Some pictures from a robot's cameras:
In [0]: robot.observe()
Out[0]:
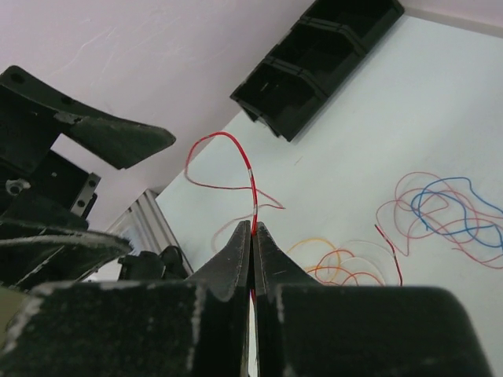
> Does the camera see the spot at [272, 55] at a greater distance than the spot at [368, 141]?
Yes.
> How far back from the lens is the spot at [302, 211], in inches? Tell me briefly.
Maybe 22.4in.
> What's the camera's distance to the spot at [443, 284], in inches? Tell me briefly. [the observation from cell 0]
Looks like 16.3in.
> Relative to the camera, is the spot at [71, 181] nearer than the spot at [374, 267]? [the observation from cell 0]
Yes.
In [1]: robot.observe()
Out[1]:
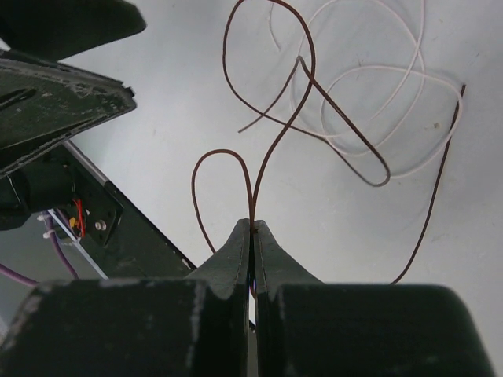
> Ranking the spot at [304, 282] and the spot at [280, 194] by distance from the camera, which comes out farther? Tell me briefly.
Looks like the spot at [280, 194].
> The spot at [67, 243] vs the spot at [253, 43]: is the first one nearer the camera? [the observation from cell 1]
No.
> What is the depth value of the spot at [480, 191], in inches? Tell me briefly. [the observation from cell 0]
17.3in, roughly.
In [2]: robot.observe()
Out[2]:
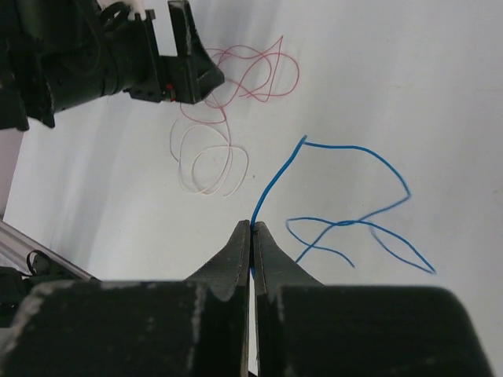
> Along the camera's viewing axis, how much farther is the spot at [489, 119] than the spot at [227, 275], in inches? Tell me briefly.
By about 8.9in.
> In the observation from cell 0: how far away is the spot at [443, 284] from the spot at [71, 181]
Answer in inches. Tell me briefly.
Roughly 18.1in in a straight line.
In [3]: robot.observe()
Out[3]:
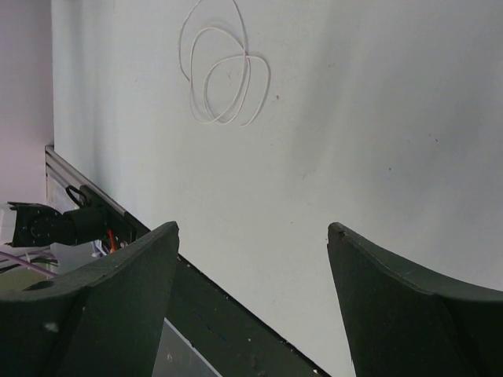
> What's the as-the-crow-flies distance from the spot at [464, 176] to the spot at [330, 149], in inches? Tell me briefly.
Estimated: 4.1in.
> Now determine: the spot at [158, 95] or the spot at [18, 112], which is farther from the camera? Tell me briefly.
The spot at [18, 112], I'd say.
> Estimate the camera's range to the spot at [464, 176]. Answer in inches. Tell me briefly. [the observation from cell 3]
The depth is 8.4in.
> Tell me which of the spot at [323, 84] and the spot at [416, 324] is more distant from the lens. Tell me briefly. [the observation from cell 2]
The spot at [323, 84].
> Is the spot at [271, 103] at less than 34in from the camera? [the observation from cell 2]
Yes.
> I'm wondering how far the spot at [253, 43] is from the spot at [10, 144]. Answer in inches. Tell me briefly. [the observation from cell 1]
Around 7.8in, point to point.
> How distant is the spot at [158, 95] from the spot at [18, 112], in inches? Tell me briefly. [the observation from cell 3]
Approximately 17.8in.
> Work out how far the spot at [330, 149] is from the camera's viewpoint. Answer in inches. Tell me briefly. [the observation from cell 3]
Depth: 10.8in.
